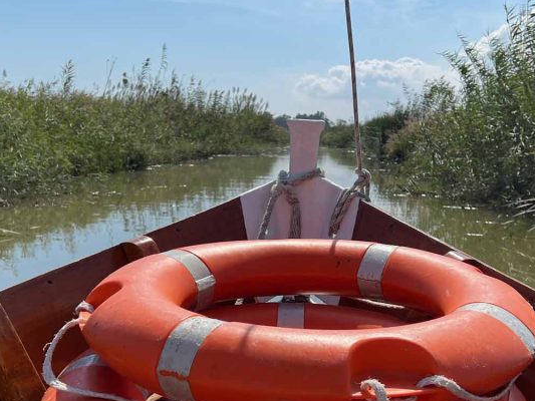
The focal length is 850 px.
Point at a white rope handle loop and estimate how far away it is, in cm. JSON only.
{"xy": [463, 392], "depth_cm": 122.6}
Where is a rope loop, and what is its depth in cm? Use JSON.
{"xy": [291, 198], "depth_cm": 238.4}
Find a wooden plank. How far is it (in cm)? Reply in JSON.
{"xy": [5, 363], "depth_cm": 150.1}
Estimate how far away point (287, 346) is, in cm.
121.8
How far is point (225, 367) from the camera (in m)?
1.22
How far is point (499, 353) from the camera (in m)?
1.29
